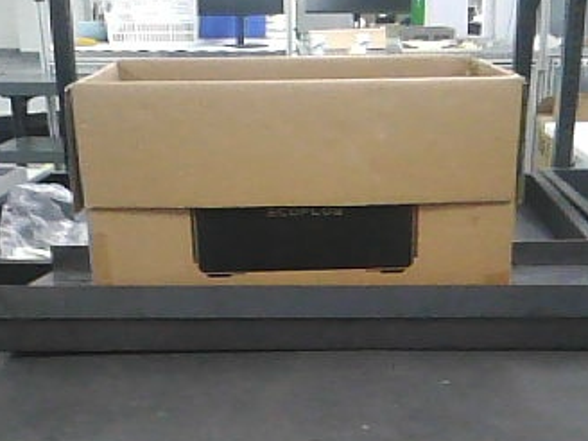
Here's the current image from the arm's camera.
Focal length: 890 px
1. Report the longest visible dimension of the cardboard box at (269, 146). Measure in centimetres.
about 44.6 centimetres
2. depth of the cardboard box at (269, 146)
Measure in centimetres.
about 91.7 centimetres
